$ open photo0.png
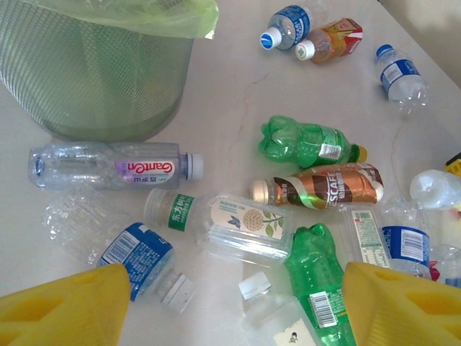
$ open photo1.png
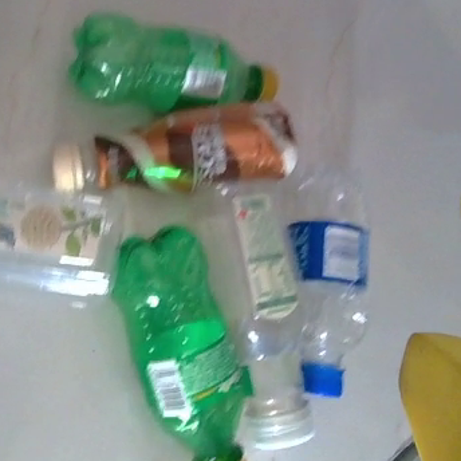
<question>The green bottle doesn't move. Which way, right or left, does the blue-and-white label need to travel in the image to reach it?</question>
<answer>left</answer>
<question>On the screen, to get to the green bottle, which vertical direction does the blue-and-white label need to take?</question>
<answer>up</answer>
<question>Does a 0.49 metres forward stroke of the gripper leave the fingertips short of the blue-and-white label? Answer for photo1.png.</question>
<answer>No</answer>
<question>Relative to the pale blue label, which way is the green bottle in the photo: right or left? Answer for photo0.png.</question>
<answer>right</answer>
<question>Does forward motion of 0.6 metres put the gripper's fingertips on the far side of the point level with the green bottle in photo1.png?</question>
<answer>Yes</answer>
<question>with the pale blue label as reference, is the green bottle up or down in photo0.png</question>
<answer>up</answer>
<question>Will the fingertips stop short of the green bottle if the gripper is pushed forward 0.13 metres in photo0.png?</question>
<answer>Yes</answer>
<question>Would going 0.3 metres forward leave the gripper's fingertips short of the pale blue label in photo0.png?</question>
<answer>No</answer>
